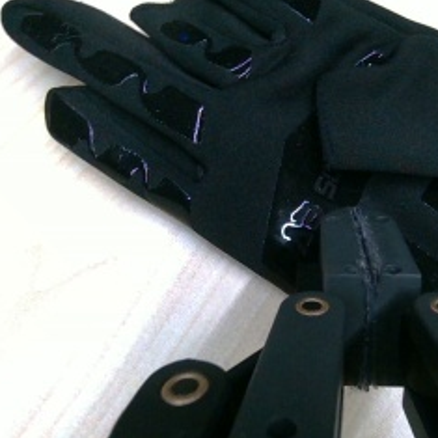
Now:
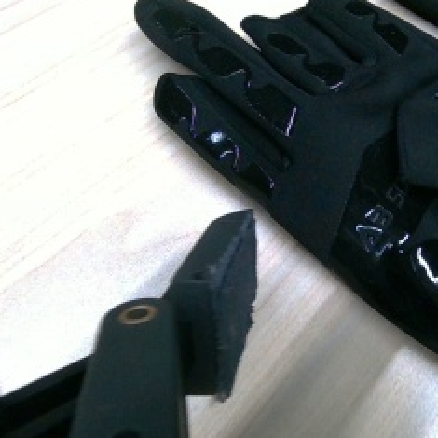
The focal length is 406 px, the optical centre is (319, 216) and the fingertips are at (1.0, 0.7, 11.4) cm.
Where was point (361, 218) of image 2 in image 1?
[289, 220]
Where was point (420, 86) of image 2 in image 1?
[339, 55]
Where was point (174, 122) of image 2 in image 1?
[71, 143]
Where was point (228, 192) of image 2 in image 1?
[145, 209]
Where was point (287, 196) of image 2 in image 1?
[207, 208]
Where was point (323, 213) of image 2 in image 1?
[247, 221]
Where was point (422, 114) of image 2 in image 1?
[342, 87]
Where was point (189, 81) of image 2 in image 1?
[79, 93]
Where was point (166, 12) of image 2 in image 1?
[37, 16]
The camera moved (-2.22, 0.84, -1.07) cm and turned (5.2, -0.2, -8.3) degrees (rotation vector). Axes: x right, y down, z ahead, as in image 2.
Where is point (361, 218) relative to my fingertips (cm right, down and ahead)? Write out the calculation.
Match in image 1: (289, 220)
Lens distortion: small
With the camera's turn undone = (289, 220) rotated by (-5.2, 0.2, 8.3) degrees = (287, 253)
Shift in x = 287 - 361 = -74 px
Pixels from centre = 287 - 319 = -32 px
Depth = (focal length * move right - pixels from centre * move ahead) / shift = (406 * (-2.22) - (-32) * (-1.07)) / (-74) = (-901.32 - 34.24) / (-74) = -935.56 / (-74) = 12.6 cm
Right of the camera = (x - centre x) * depth / focal length = (361 - 319) * 12.6 / 406 = 1.3 cm
Down from the camera = (y - centre y) * depth / focal length = (218 - 216) * 12.6 / 406 = 0.1 cm
From the fingertips = (right, down, depth) - fingertips = (1.3, 0.1, 12.6) - (1.0, 0.7, 11.4) = (0.3, -0.6, 1.2) cm
Between the fingers? maybe
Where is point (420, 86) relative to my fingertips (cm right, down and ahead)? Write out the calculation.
Match in image 1: (339, 55)
Lens distortion: small
With the camera's turn undone = (339, 55) rotated by (-5.2, 0.2, 8.3) degrees = (360, 101)
Shift in x = 360 - 420 = -60 px
Pixels from centre = 360 - 319 = 41 px
Depth = (focal length * move right - pixels from centre * move ahead) / shift = (406 * (-2.22) - 41 * (-1.07)) / (-60) = (-901.32 - (-43.87)) / (-60) = -857.45 / (-60) = 14.3 cm
Right of the camera = (x - centre x) * depth / focal length = (420 - 319) * 14.3 / 406 = 3.6 cm
Down from the camera = (y - centre y) * depth / focal length = (86 - 216) * 14.3 / 406 = -4.6 cm
From the fingertips = (right, down, depth) - fingertips = (3.6, -4.6, 14.3) - (1.0, 0.7, 11.4) = (2.6, -5.3, 2.9) cm
Between the fingers? no
